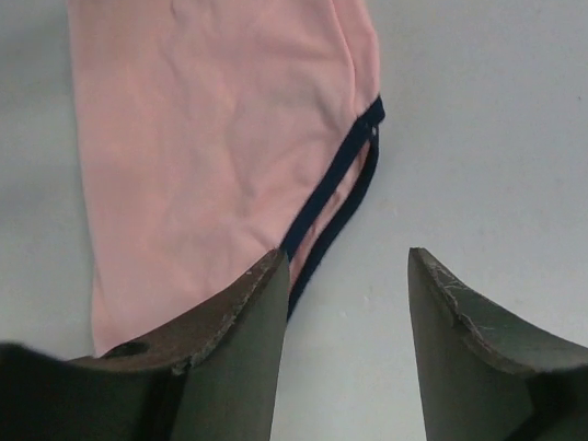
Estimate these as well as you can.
Operator: Which side would I find the pink underwear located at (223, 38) on relative to my fingers, left or right?
Options: right | left
Robot: left
Operator: How far ahead of the fingertips, along the approach axis, is the pink underwear?
Options: 185mm | 121mm
Robot: 121mm
